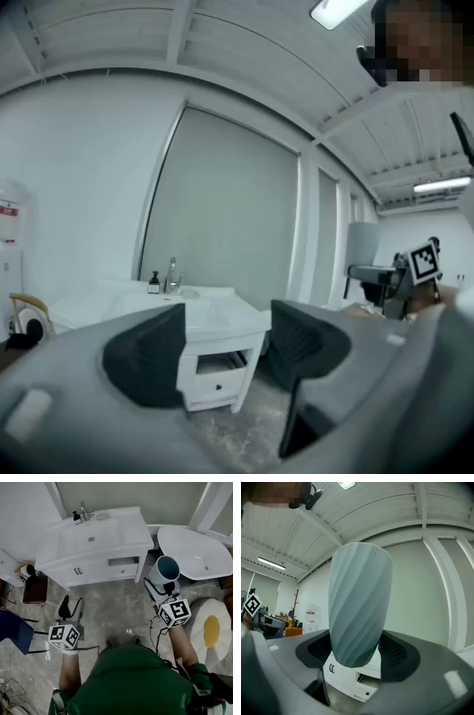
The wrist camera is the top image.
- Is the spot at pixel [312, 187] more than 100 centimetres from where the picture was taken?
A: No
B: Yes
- B
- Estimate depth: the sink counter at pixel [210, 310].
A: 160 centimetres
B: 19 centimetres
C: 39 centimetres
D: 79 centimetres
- D
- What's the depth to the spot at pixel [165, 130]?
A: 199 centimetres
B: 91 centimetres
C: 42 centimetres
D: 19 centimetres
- B
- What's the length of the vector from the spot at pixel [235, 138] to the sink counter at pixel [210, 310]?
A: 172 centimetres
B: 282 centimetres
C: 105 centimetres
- A
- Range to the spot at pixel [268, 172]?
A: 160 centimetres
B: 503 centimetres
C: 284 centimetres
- A
